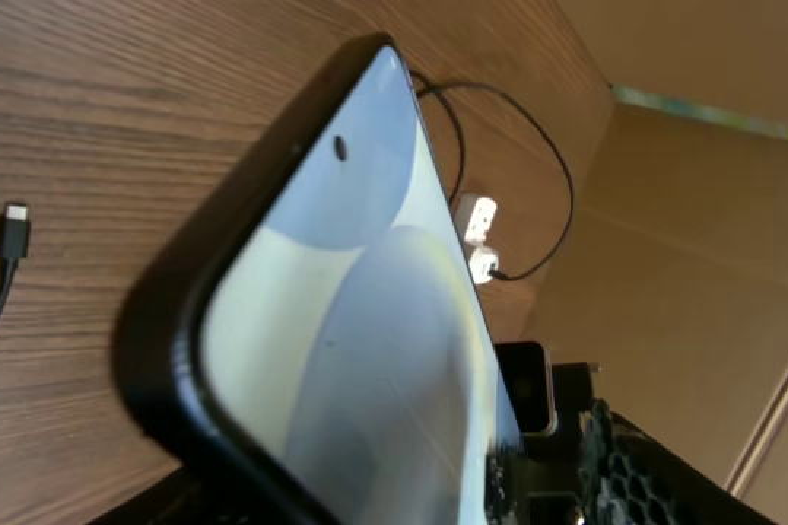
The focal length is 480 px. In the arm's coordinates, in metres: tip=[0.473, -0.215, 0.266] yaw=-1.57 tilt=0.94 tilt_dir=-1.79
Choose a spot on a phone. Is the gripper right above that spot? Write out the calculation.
Phone: pixel (305, 366)
Where the gripper would land: (443, 431)
Error right in the image ≈ -0.025 m
Error up in the image ≈ 0.040 m
Image right, in the arm's axes = (cos(yaw), sin(yaw)) = (cos(-1.57), sin(-1.57)) = (0.001, -1.000)
Image up, in the arm's axes = (-sin(yaw), cos(yaw)) = (1.000, 0.001)
Move = error right · image right + error up · image up = -0.025 · (0.001, -1.000) + 0.040 · (1.000, 0.001) = (0.040, 0.025) m
Goal = tip + move = (0.473, -0.215) + (0.040, 0.025) = (0.513, -0.190) m
Distance to move = √(0.040² + 0.025²) = 0.047 m
Lined up (within 0.02 m)? 0.047 ≥ 0.02, so no
